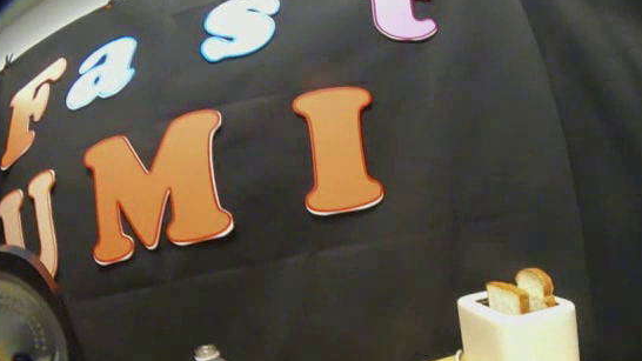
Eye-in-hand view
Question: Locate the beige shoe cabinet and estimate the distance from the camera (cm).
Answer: Not found

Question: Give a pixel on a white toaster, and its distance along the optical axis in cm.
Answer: (x=521, y=348), 37 centimeters

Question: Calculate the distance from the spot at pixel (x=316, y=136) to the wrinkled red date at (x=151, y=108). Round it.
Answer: No wrinkled red date in this image

